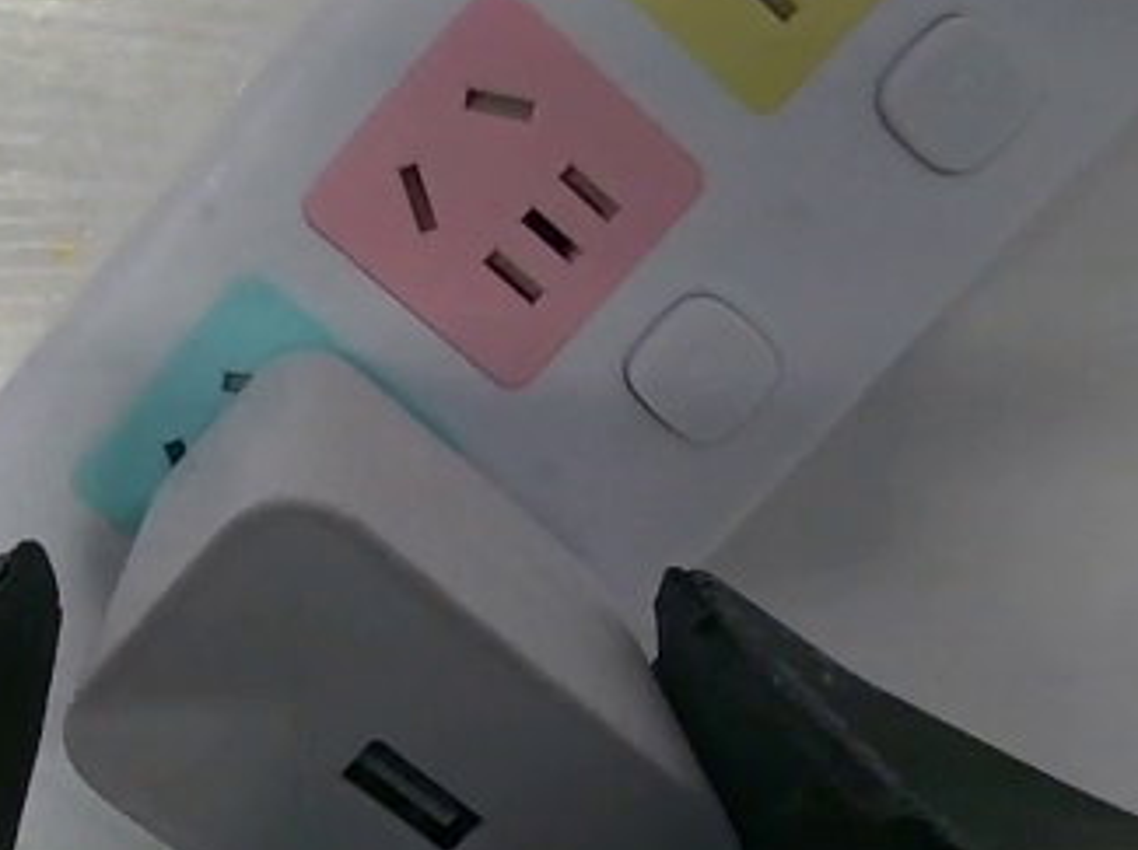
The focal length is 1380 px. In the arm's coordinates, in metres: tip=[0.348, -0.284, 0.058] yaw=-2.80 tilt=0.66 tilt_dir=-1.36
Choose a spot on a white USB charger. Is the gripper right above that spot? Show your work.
White USB charger: at (393, 757)
Going straight down, the gripper lands at: (350, 594)
Error right in the picture ≈ 0.002 m
Error up in the picture ≈ 0.002 m
Picture right, in the arm's axes = (cos(yaw), sin(yaw)) = (cos(-2.80), sin(-2.80)) = (-0.942, -0.335)
Picture up, in the arm's axes = (-sin(yaw), cos(yaw)) = (0.335, -0.942)
Move = error right * picture right + error up * picture up = 0.002 * (-0.942, -0.335) + 0.002 * (0.335, -0.942) = (-0.001, -0.003) m
New position = tip + move = (0.348, -0.284) + (-0.001, -0.003) = (0.347, -0.287) m
Length of the move = sqrt((-0.001)^2 + (-0.003)^2) = 0.003 m
Lined up (within 0.02 m)? 0.003 < 0.02, so yes
